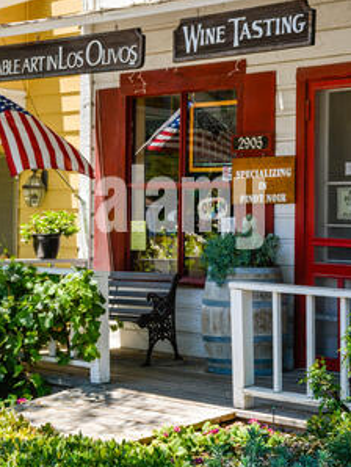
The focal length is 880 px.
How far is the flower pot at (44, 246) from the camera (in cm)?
896.9
